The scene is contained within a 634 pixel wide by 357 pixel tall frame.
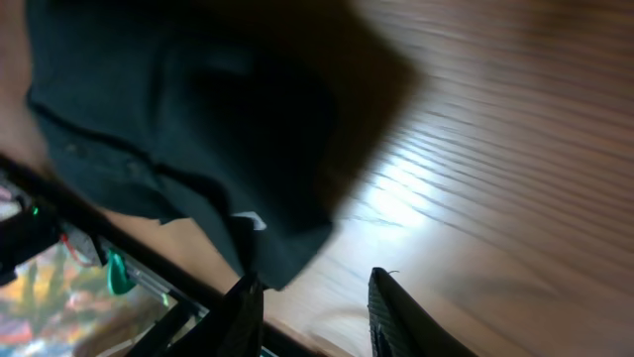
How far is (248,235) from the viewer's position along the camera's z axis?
0.20 metres

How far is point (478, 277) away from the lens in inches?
7.13

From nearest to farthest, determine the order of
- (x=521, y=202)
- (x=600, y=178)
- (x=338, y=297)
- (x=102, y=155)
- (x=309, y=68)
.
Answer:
(x=600, y=178)
(x=521, y=202)
(x=309, y=68)
(x=102, y=155)
(x=338, y=297)

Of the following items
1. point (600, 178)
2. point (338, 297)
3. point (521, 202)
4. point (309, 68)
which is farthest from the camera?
point (338, 297)

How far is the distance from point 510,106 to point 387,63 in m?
0.06

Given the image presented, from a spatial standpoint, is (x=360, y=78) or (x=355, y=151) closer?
(x=360, y=78)

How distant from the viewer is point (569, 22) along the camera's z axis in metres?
0.11

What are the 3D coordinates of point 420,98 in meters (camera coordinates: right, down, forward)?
(0.050, -0.036, 0.150)

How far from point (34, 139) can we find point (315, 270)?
1.352ft

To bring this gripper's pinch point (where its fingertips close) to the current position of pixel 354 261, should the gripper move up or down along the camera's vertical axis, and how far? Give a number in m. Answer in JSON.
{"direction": "down", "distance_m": 0.024}

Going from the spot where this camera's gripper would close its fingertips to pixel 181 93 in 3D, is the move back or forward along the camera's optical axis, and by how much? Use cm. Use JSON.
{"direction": "forward", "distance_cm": 4.4}

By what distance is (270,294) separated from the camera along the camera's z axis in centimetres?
30.4

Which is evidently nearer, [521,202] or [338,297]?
[521,202]

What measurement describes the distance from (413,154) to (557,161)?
60mm

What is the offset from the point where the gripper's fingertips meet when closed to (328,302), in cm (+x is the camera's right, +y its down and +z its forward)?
(1.2, 6.9, 17.1)

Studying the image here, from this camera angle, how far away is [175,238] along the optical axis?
347 millimetres

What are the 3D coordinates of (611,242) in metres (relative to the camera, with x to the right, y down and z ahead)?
(0.130, 0.029, 0.139)

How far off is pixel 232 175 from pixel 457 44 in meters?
0.11

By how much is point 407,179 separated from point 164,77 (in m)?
0.13

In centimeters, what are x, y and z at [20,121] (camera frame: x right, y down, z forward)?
(-37.4, -7.0, 40.5)

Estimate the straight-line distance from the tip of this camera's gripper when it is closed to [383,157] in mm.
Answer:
99

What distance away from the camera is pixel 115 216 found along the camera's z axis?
40.1cm

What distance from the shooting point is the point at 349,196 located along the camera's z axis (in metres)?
0.20

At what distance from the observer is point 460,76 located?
137mm

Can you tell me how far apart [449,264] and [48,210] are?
51.1 centimetres

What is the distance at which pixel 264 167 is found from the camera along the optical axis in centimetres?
14.5

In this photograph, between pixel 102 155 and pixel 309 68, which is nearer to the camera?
pixel 309 68
